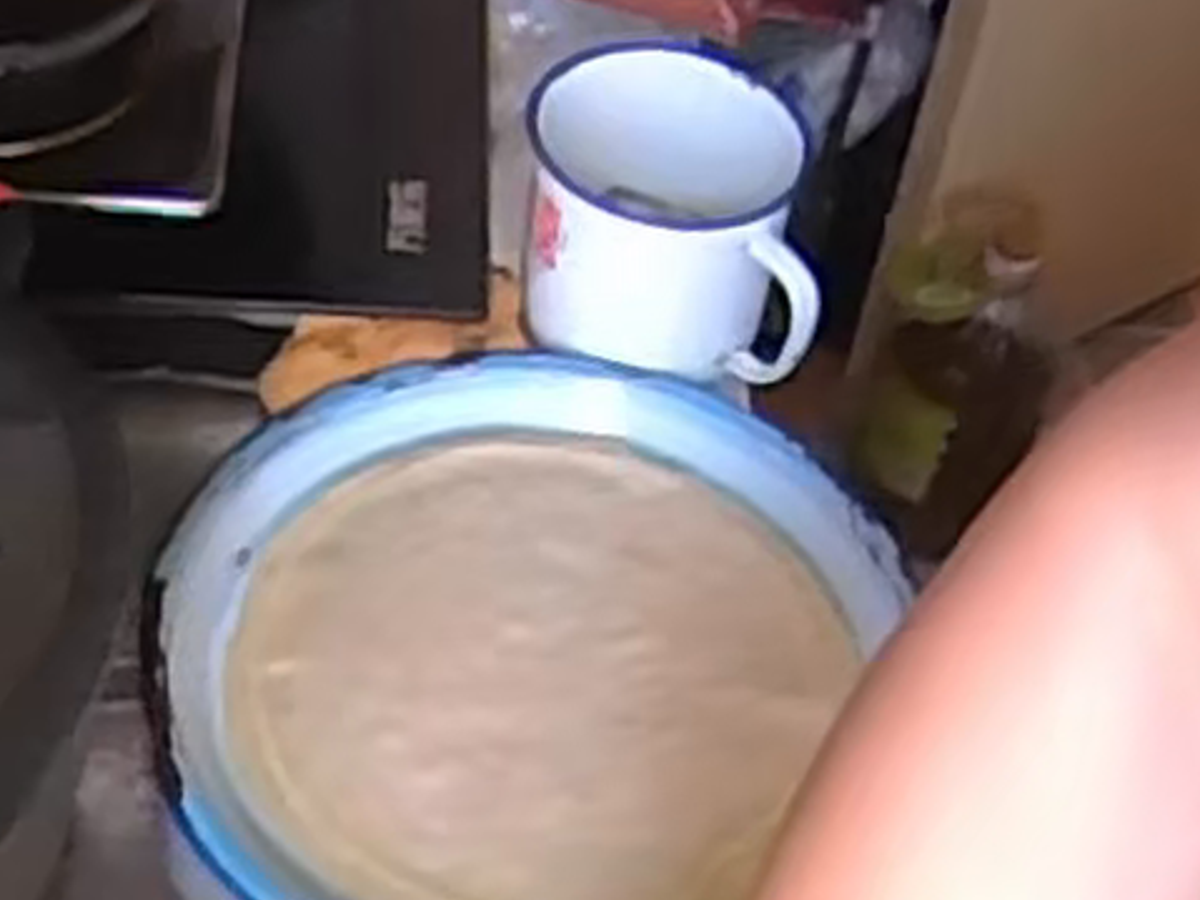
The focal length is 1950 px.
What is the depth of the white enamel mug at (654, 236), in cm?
89.4
